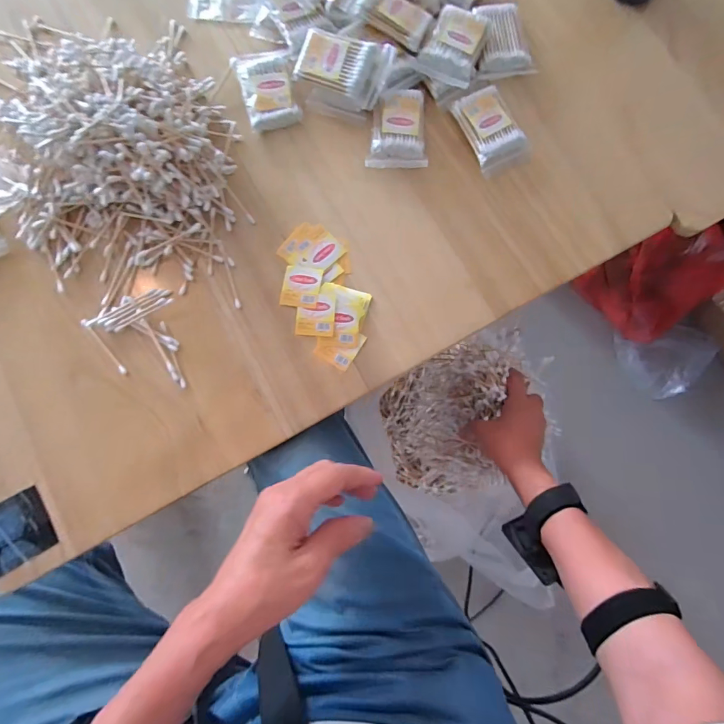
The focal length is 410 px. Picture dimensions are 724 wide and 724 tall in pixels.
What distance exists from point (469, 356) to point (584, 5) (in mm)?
444

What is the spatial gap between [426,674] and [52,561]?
345 mm

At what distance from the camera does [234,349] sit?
0.417 meters

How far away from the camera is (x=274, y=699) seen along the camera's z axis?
12.52 inches

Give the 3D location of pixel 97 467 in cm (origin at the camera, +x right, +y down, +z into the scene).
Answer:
(-25.6, 10.2, 39.9)

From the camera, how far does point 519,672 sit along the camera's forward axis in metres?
0.789

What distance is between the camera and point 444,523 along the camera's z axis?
2.361 ft

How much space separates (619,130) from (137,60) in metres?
0.504

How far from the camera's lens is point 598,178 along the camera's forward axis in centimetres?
45.3

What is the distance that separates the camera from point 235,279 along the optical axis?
426mm

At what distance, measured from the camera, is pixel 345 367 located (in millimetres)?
416

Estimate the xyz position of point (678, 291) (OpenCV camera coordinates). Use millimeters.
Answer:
(664, -148, 865)

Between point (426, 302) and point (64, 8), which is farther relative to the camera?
point (64, 8)

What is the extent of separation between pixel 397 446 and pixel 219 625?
575mm

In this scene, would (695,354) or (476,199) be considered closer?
(476,199)

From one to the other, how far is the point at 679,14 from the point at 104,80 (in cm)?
64.4

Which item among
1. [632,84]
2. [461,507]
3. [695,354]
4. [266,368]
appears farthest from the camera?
[695,354]

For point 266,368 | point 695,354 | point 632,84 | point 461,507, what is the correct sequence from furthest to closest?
point 695,354 → point 461,507 → point 632,84 → point 266,368

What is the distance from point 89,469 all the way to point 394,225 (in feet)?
1.279

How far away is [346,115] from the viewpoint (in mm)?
454

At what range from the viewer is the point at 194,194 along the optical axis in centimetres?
40.9

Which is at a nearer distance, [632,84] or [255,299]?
[255,299]

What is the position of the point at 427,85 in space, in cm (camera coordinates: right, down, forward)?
(7.3, -30.7, 45.8)
